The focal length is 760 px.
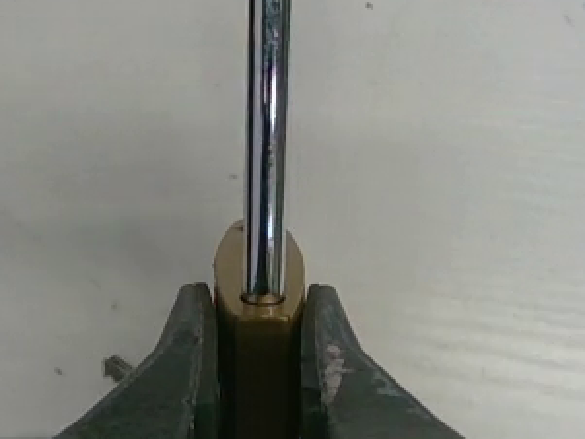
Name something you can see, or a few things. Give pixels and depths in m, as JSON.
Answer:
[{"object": "brass padlock", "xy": [259, 418], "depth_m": 0.118}, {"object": "shackle", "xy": [269, 30], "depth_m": 0.113}]

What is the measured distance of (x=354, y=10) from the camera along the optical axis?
21.3cm

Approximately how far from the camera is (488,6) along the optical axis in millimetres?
209

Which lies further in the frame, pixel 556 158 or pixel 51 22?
pixel 51 22

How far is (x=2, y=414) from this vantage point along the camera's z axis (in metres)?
0.183

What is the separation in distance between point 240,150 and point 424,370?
0.240 feet

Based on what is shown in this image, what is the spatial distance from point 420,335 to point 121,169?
0.089 metres

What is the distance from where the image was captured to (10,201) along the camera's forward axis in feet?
0.663

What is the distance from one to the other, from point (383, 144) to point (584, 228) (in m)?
0.053

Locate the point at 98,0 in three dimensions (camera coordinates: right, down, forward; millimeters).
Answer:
(-58, -65, 222)

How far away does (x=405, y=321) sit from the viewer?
182mm

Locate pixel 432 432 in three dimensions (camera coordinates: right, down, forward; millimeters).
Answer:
(15, 22, 80)

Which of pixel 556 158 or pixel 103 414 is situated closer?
pixel 103 414

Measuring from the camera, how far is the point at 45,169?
204mm

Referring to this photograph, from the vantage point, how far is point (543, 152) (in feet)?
0.636

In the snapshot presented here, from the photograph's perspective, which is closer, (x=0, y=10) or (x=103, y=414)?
(x=103, y=414)

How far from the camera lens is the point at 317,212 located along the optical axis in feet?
0.634

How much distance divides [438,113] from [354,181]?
0.029 meters
